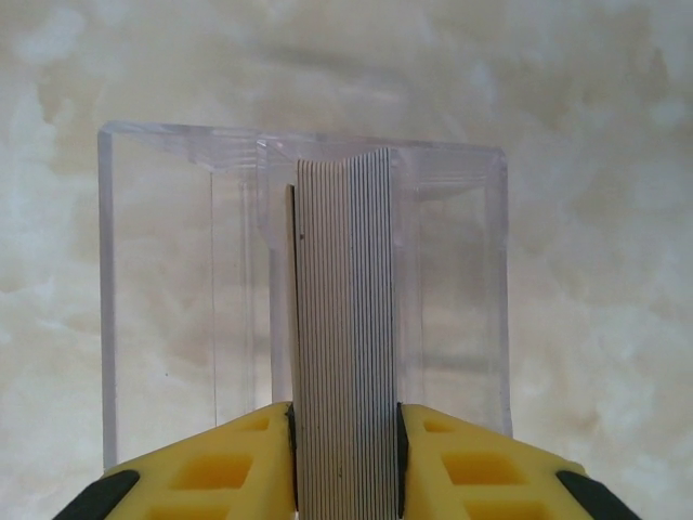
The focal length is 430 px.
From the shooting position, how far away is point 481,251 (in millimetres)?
164

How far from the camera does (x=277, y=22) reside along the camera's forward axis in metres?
0.157

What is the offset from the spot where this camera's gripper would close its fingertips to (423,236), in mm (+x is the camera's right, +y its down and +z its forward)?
(29, -46, 68)

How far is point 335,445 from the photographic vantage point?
0.266ft

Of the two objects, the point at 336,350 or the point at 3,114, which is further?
the point at 3,114

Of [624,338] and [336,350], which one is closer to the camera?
[336,350]

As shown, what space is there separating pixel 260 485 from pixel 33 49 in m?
0.170

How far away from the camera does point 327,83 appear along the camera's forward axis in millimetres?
159

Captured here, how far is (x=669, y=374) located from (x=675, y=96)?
0.113 metres

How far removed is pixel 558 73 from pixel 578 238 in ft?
0.218

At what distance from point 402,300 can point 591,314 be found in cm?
7.7

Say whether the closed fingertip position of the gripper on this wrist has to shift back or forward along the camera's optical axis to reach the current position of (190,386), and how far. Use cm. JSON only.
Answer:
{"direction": "forward", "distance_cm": 5.9}

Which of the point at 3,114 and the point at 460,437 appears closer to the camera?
the point at 460,437

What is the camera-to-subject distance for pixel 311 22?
15.9 cm

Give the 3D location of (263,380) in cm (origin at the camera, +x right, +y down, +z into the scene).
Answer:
(-3.0, 4.2, 15.5)

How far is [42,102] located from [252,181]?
0.078 m

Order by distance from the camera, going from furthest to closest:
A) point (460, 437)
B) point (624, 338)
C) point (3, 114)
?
1. point (624, 338)
2. point (3, 114)
3. point (460, 437)

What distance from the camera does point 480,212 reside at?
164 millimetres

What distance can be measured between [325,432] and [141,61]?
0.145 m

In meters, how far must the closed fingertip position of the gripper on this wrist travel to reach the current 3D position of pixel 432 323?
0.076

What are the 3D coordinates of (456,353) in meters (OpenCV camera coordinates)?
(0.042, 0.034, 0.162)

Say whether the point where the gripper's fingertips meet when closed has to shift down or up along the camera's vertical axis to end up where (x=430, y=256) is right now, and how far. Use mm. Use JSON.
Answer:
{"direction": "up", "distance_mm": 39}

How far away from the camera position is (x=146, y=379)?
151 mm

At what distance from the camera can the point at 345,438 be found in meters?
0.081

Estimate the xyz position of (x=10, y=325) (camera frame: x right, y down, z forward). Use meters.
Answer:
(-0.117, 0.021, 0.147)

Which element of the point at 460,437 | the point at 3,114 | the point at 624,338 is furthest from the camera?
the point at 624,338

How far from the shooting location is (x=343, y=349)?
0.268 ft
